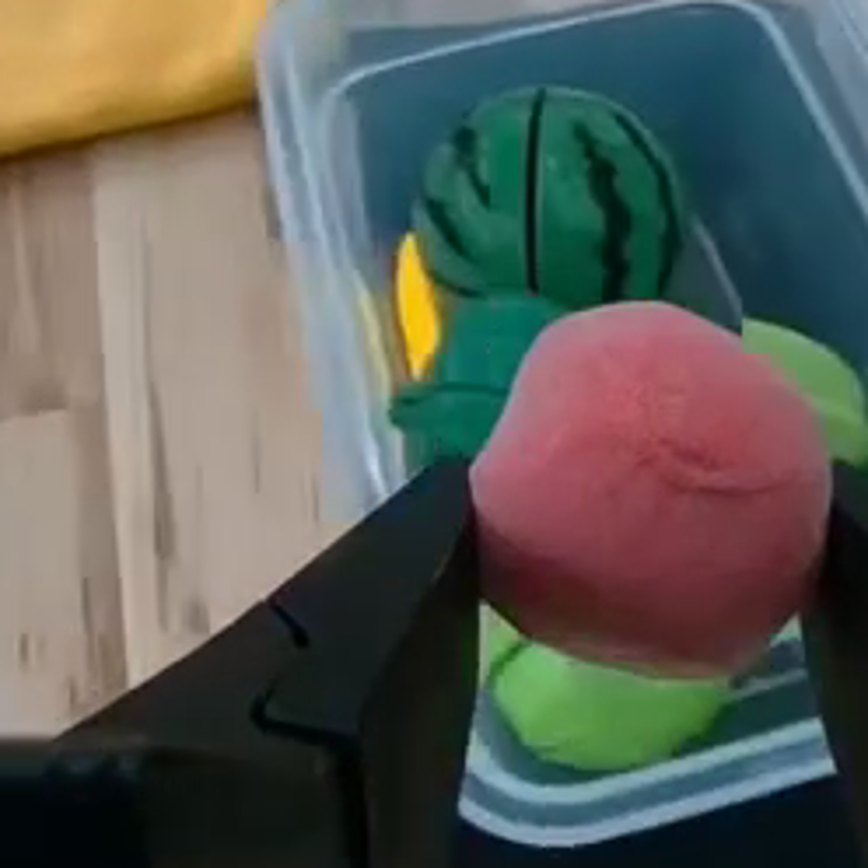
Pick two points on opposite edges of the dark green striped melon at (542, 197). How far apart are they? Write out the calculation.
True size ≈ 5.6 cm
Endpoints: (421, 197), (680, 197)
Apparent size = 680 − 421 = 259 px
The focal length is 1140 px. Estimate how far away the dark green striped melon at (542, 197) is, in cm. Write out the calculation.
Distance from the camera = focal length × true size / apparent size = 1140 × 5.6 / 259 = 24.6 cm
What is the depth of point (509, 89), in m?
0.262
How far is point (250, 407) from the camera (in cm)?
28.1
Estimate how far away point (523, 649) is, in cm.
21.9
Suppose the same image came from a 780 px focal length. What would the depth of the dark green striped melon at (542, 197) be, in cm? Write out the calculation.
Distance from the camera = focal length × true size / apparent size = 780 × 5.6 / 259 = 16.9 cm
